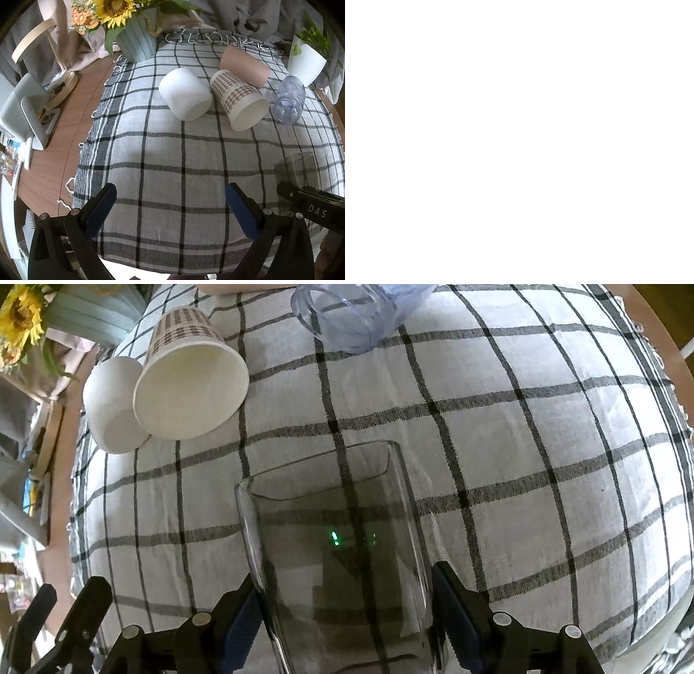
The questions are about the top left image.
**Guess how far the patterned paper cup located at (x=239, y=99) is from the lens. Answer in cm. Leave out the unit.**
15.2

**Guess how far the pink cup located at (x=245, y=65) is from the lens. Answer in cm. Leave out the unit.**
20.5

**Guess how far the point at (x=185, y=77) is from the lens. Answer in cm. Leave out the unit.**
17.2

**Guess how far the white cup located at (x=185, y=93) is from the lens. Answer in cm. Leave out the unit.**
16.9

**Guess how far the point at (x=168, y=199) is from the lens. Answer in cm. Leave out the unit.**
16.7

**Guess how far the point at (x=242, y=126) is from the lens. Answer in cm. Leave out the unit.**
19.2

